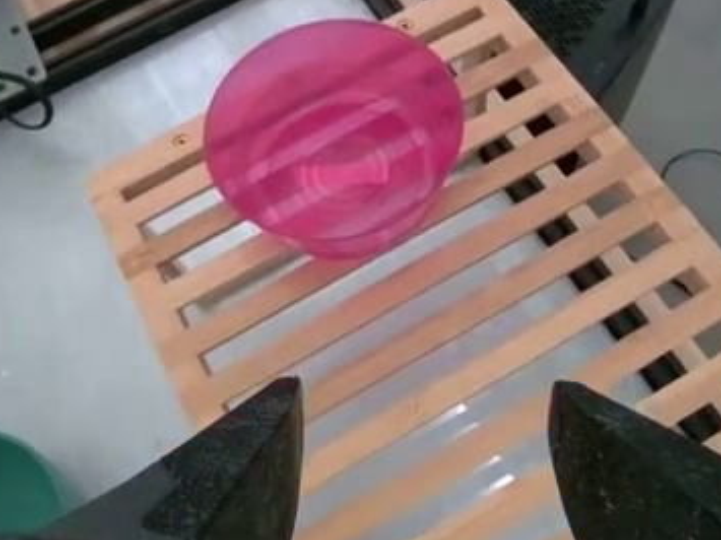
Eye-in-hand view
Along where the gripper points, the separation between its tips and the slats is 17.9 cm.
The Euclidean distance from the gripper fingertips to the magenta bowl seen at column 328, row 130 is 26.5 cm.
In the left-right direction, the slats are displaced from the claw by 6.0 cm to the right.
